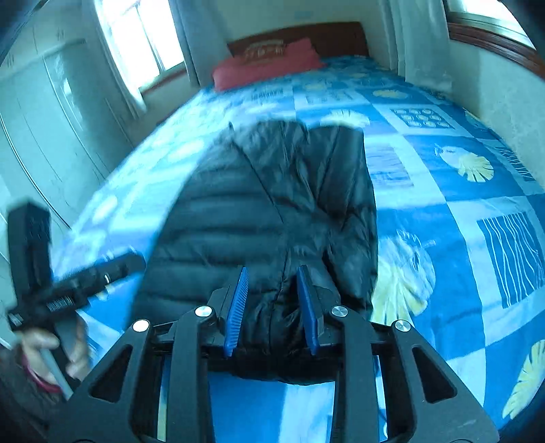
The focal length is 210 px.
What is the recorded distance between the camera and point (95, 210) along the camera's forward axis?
1.811 feet

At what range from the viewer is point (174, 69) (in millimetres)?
1524

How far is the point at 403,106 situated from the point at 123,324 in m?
0.840

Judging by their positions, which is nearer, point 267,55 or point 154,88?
point 267,55

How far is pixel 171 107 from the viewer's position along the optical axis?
5.817 ft

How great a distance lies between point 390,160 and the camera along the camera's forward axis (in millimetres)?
335

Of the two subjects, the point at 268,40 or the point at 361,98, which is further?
the point at 268,40

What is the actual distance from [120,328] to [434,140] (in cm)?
70.1

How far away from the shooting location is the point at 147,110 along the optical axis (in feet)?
5.845

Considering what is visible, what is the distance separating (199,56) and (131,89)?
0.865 m

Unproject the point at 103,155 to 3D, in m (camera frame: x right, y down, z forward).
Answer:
(-1.924, -0.747, 1.718)

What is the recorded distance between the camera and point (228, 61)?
126.6 cm

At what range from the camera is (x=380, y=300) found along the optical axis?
198mm

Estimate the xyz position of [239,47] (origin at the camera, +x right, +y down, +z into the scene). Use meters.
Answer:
(-0.281, -1.446, 1.290)

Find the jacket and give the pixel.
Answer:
(273, 191)

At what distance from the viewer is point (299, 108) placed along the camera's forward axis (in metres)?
0.607

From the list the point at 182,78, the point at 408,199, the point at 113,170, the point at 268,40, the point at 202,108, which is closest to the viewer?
the point at 408,199

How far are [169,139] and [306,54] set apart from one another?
1089 mm
